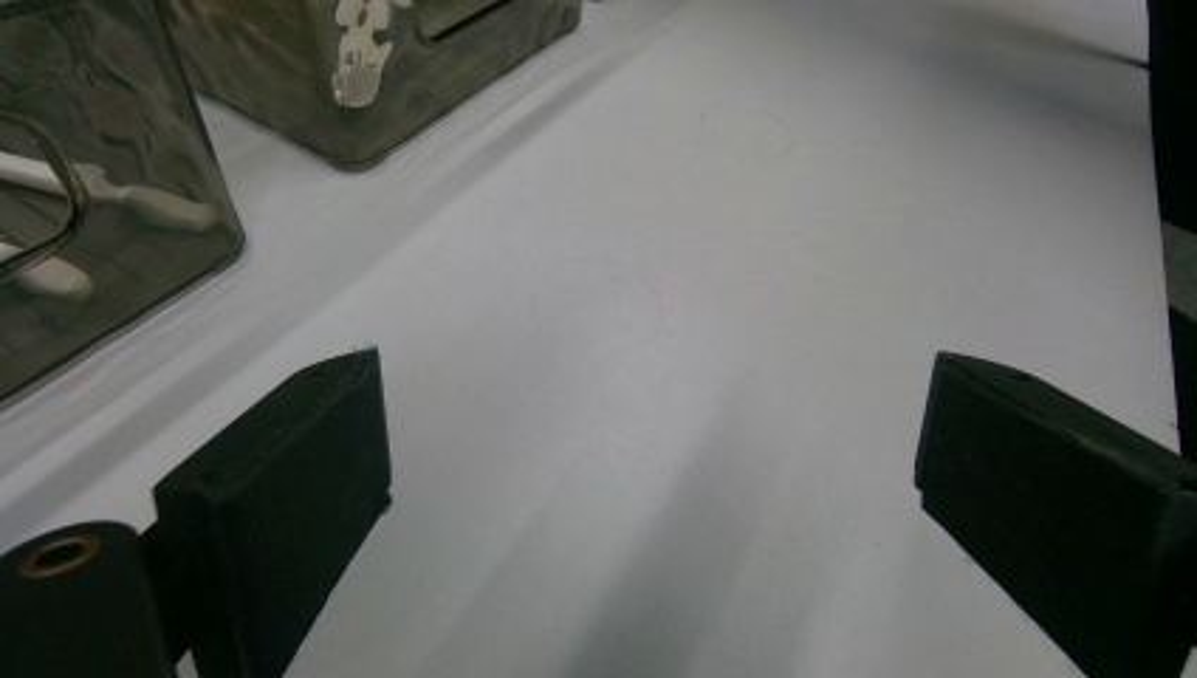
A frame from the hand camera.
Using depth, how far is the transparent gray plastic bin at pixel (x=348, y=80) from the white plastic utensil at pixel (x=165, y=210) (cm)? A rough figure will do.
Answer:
distance from the transparent gray plastic bin at pixel (x=348, y=80) to the white plastic utensil at pixel (x=165, y=210) is roughly 6 cm
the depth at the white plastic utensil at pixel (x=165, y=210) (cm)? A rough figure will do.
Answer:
The distance from the camera to the white plastic utensil at pixel (x=165, y=210) is 15 cm.
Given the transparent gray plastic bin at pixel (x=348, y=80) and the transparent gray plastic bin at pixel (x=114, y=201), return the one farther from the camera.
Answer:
Of the transparent gray plastic bin at pixel (x=348, y=80) and the transparent gray plastic bin at pixel (x=114, y=201), the one sitting further away is the transparent gray plastic bin at pixel (x=348, y=80).
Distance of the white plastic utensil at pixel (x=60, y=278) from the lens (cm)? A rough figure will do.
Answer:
By my estimate, the white plastic utensil at pixel (x=60, y=278) is 14 cm from the camera.
